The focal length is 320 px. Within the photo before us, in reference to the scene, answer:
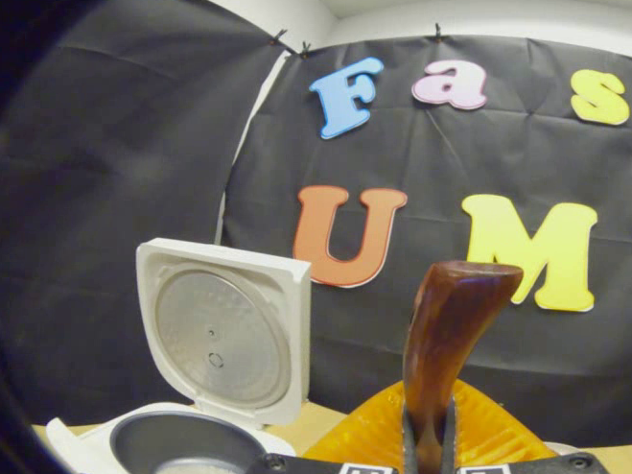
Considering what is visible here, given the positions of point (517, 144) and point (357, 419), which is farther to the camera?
point (517, 144)

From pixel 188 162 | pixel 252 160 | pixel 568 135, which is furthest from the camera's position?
pixel 252 160

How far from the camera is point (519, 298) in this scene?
560 millimetres

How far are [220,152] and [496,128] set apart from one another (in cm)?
83.4

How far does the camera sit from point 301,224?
33.79 inches

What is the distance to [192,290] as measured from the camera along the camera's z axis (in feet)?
1.008

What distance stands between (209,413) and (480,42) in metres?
1.258

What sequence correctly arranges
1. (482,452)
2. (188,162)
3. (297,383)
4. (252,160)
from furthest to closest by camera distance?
1. (252,160)
2. (188,162)
3. (297,383)
4. (482,452)

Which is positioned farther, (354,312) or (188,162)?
(188,162)

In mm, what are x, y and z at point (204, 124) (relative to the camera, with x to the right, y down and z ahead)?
(-393, -403, 889)

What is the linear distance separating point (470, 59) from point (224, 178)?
895mm

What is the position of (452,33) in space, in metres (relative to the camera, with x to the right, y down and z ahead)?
(0.384, -0.854, 0.790)

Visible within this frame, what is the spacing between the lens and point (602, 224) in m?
0.482

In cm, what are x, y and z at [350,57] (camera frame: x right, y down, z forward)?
(5.6, -74.6, 94.6)

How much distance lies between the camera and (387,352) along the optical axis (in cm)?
67.8

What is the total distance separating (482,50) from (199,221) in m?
1.081

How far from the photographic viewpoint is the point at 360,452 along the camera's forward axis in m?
0.068

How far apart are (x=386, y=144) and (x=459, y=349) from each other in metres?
0.826

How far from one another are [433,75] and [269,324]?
36.28 inches

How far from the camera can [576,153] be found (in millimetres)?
546

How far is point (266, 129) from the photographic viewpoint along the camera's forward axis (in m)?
0.999

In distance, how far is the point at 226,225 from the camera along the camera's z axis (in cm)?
94.5
